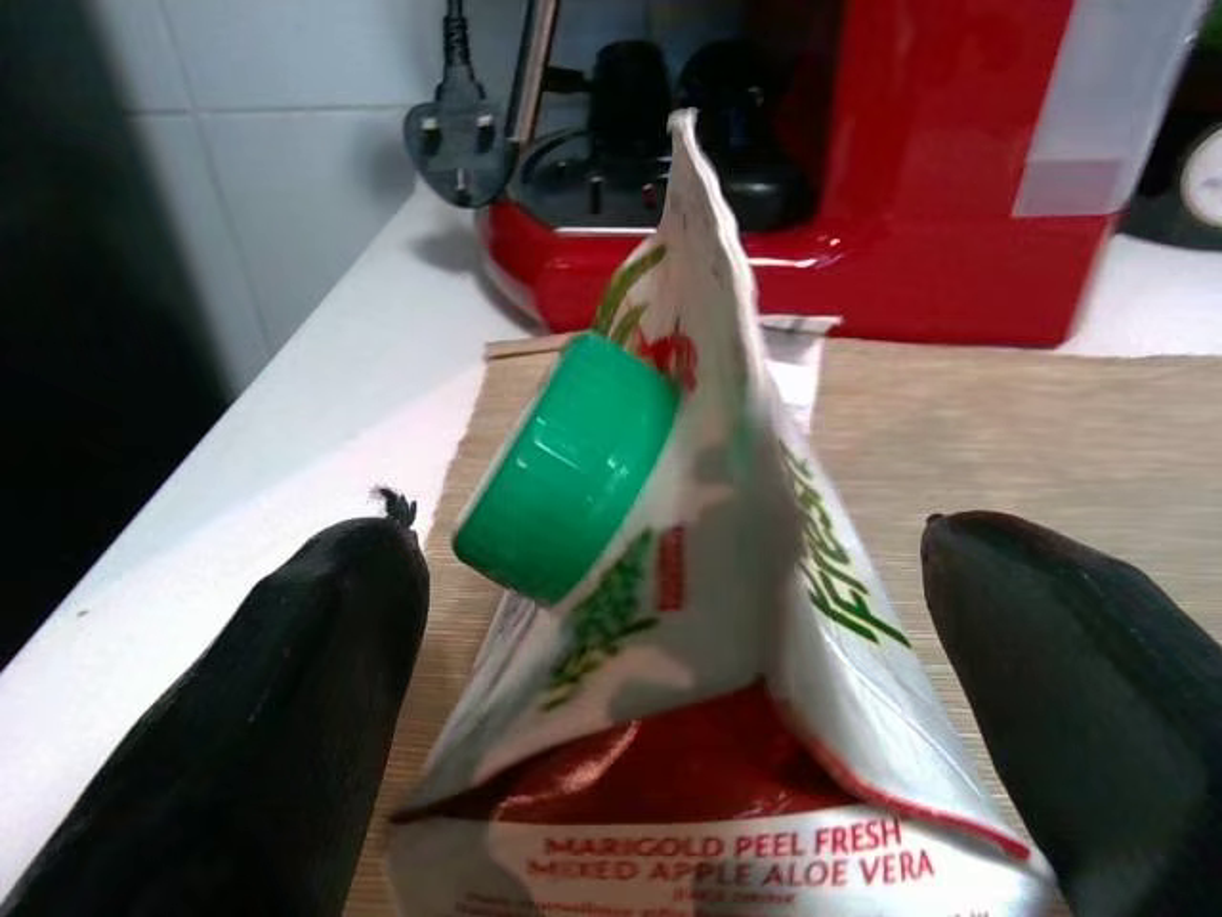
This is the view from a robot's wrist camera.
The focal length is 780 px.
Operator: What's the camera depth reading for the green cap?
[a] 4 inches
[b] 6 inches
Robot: a
